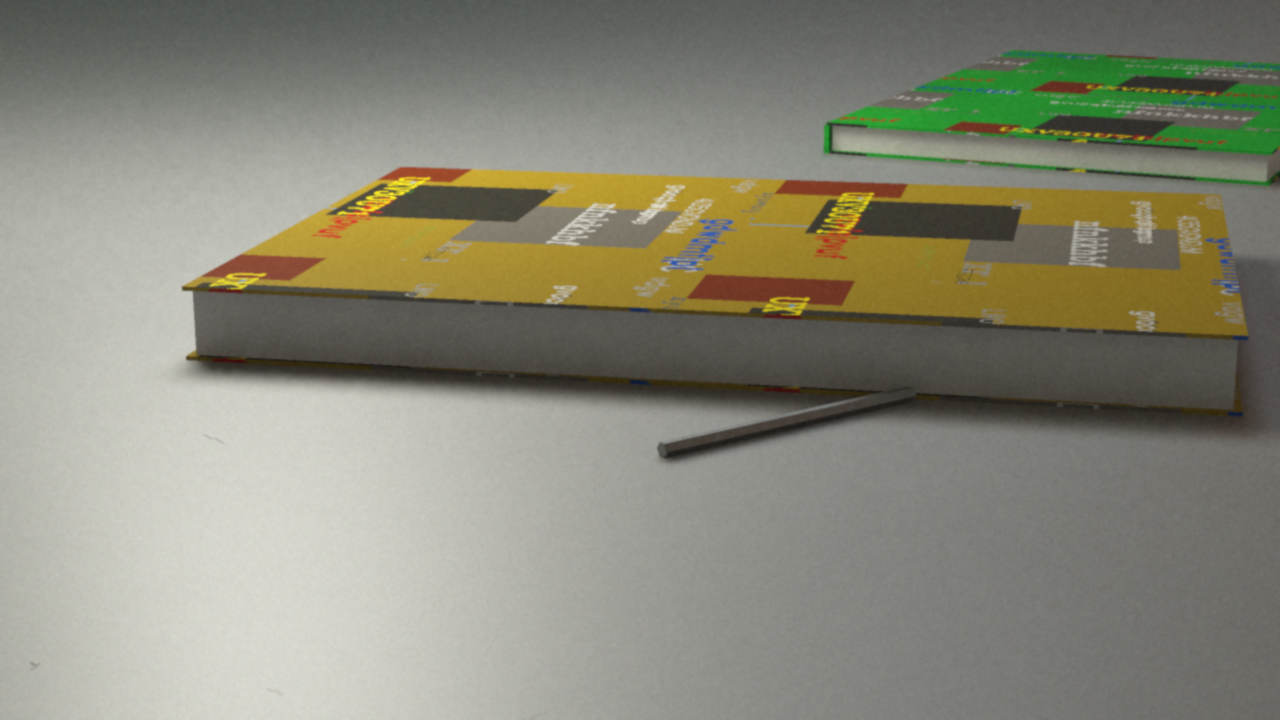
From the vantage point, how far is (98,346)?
53.7cm

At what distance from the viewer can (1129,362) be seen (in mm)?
479

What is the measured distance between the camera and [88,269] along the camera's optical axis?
0.620 m

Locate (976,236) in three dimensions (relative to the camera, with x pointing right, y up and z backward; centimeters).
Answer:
(8.6, 3.2, -57.1)

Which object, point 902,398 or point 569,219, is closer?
point 902,398

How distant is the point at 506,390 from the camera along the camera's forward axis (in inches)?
19.60

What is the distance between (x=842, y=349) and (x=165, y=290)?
20.1 centimetres

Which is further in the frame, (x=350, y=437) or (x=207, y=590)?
(x=350, y=437)

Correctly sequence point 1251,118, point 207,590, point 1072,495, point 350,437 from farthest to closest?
point 1251,118 → point 350,437 → point 1072,495 → point 207,590

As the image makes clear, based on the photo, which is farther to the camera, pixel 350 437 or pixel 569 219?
pixel 569 219

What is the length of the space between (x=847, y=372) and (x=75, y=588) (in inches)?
7.31

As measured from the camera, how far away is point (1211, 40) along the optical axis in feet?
3.686

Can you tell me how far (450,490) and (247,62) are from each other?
66.6cm

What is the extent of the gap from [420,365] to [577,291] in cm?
4.0

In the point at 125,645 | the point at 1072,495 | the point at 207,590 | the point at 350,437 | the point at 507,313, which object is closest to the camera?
the point at 125,645

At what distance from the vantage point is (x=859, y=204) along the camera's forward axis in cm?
61.3

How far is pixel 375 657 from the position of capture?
0.349m

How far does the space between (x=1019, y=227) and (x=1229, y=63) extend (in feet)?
1.341

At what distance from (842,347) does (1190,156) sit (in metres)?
0.298

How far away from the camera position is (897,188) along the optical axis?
2.088ft

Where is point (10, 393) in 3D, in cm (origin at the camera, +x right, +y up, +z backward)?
(-14.1, -0.7, -49.7)

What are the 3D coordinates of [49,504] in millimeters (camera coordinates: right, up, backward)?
(-112, -27, -422)

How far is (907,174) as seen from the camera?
759mm
